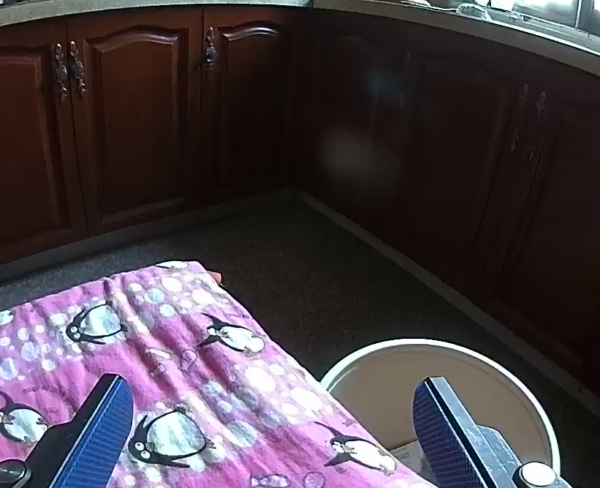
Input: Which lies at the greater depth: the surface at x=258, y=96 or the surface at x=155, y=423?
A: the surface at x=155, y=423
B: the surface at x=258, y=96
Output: B
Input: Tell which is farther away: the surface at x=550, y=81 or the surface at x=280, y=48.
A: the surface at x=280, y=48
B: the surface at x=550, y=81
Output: A
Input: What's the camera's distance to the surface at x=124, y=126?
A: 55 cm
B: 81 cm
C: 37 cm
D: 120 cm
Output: D
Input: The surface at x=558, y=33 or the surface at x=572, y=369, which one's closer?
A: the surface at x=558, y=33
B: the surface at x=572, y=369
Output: B
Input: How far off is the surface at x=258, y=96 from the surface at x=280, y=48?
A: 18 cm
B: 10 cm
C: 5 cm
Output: A
